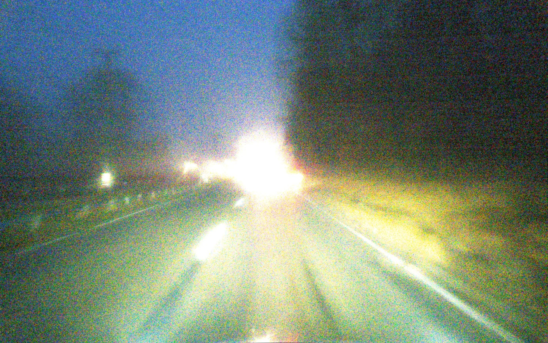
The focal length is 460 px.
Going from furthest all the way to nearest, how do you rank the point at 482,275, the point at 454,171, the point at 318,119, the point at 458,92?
1. the point at 318,119
2. the point at 458,92
3. the point at 454,171
4. the point at 482,275

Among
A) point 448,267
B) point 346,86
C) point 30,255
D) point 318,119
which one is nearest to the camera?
point 448,267

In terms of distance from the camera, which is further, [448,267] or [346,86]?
[346,86]

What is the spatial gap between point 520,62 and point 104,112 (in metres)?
18.0

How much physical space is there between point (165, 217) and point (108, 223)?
201 cm

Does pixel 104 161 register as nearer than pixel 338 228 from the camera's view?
No

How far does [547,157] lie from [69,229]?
12251mm

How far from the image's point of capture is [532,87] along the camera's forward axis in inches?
543

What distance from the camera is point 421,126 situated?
818 inches

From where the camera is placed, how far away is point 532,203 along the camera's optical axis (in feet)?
38.9

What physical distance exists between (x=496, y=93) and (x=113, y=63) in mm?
17047

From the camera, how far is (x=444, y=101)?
1863 cm

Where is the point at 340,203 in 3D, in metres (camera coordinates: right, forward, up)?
(2.38, 17.72, -1.28)

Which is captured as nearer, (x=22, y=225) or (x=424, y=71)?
(x=22, y=225)

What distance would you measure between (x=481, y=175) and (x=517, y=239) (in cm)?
688

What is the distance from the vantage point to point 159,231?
11.5m

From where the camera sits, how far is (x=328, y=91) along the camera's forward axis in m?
34.4

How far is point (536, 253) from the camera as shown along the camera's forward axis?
7230mm

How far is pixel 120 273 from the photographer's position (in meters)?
6.96

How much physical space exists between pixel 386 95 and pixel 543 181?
18.7m

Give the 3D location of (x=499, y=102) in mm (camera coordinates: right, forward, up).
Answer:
(6957, 14483, 1992)

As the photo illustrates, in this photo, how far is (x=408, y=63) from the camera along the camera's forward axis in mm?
23838

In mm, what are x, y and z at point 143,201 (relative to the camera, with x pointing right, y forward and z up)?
(-6296, 21539, -1440)
